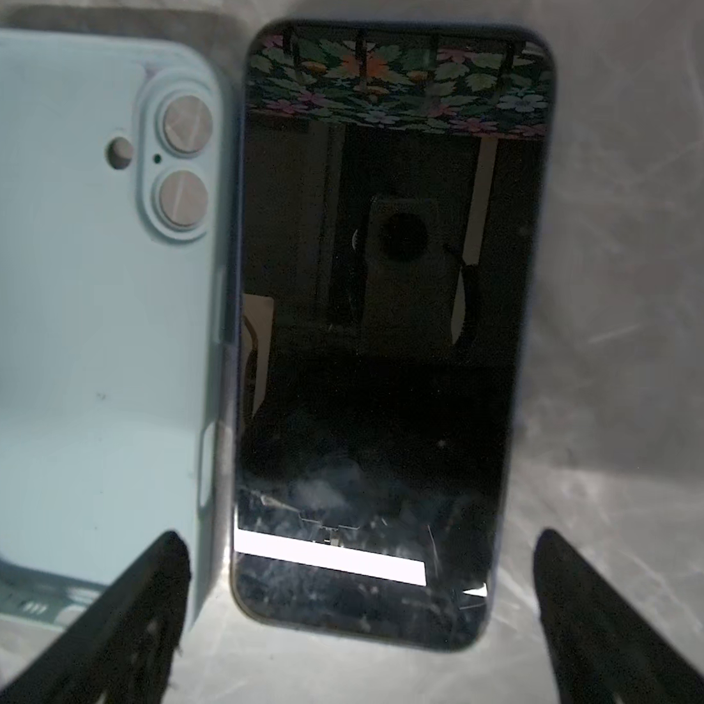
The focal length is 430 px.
Measuring x from the photo's centre, increasing to the right, is the light-blue case at pixel column 79, row 336's horizontal error negative or positive?
Answer:
negative
Scanning the photo from its right edge to its left, does the centre come before or after the light-blue case at pixel column 79, row 336?
Answer:
before
